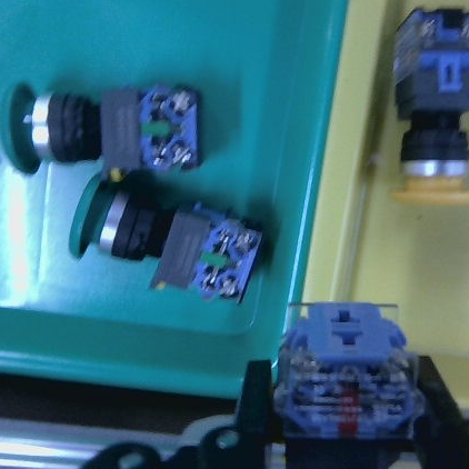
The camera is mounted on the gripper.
The gripper is lined up with the green tray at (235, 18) once it moves 41 millimetres to the left and 131 millimetres up.
